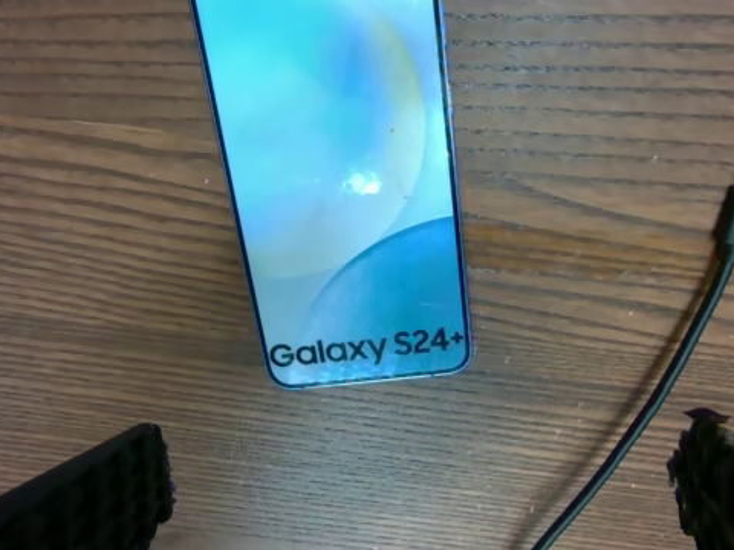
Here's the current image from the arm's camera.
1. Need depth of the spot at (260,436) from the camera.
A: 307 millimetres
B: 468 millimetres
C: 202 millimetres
C
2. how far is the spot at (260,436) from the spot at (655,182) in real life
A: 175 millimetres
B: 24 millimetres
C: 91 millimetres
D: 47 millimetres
A
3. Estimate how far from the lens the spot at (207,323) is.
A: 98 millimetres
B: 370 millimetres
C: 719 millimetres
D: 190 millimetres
D
